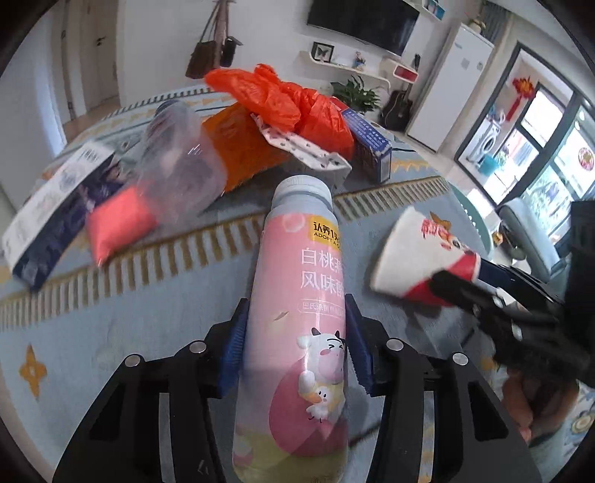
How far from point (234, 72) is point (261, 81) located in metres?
0.022

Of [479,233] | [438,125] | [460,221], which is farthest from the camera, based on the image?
[438,125]

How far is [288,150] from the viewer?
5.60 inches

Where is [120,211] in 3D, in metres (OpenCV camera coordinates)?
(-0.120, -0.023, 0.119)

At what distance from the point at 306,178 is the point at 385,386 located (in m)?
0.127

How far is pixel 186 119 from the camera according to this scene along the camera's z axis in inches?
4.56

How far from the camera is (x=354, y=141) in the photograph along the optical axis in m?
0.184

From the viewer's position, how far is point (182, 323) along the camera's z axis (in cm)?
11.9

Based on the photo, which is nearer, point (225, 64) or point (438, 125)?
point (225, 64)

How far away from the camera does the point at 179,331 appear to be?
0.378 ft

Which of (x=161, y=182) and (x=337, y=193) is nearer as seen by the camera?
(x=161, y=182)

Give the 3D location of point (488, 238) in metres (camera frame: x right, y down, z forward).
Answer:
(0.444, -0.018, 0.396)

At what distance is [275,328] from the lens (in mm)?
89

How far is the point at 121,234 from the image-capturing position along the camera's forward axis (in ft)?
0.398

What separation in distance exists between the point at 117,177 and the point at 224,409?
199 millimetres

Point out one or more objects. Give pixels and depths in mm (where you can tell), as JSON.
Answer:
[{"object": "clear plastic cup", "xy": [179, 164]}, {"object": "carton", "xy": [56, 208]}, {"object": "orange plastic bag", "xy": [283, 100], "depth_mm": 136}, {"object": "pink packet", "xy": [119, 223], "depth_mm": 118}, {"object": "pink yoghurt bottle", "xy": [298, 260], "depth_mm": 107}]

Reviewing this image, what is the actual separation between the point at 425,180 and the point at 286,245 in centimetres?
25.3

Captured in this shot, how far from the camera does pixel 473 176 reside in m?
2.358
